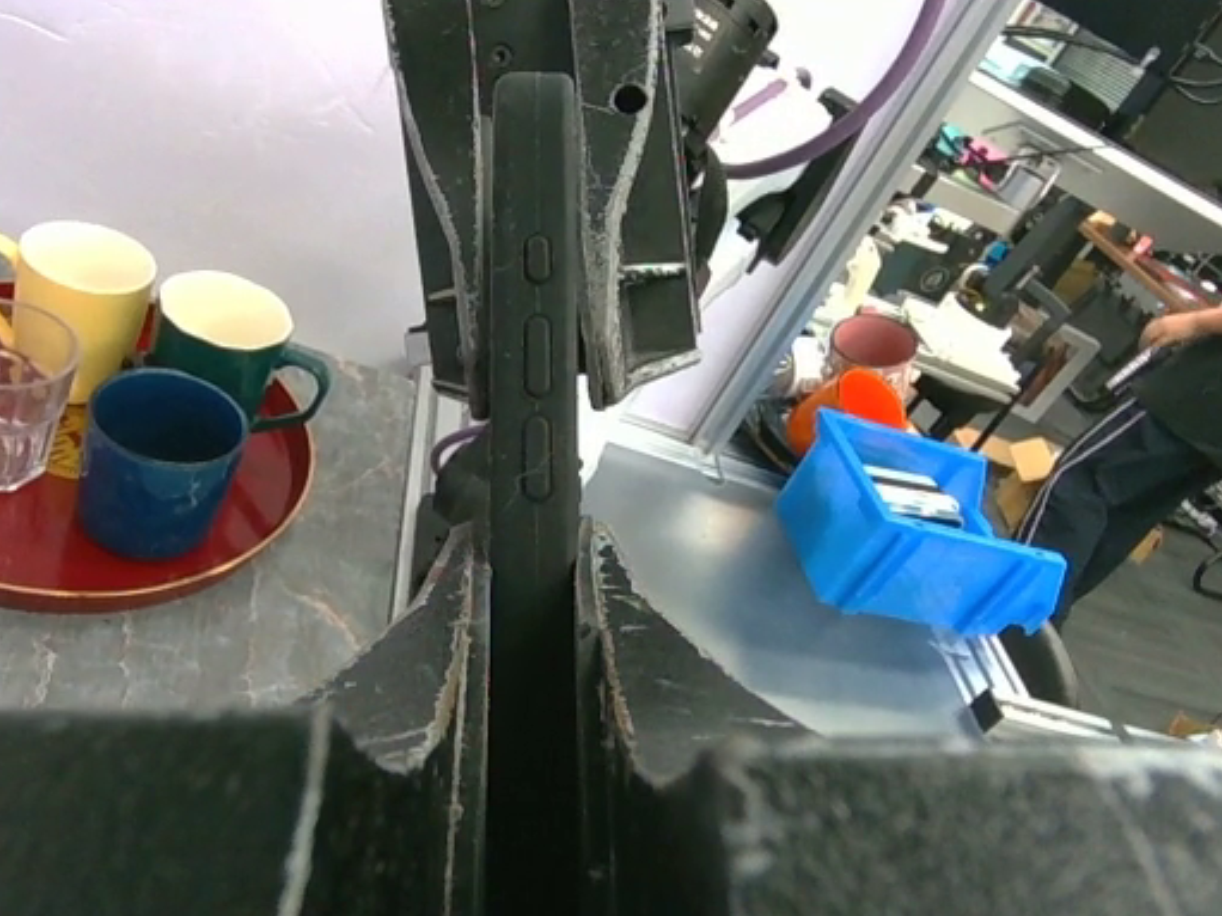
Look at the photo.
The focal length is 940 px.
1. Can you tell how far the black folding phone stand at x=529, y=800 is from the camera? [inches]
4.4 in
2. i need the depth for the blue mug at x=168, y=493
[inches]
20.8 in
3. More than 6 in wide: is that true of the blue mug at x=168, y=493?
no
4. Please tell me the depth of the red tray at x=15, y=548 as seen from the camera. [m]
0.533 m
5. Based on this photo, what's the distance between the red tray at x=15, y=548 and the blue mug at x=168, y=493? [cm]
9.6 cm
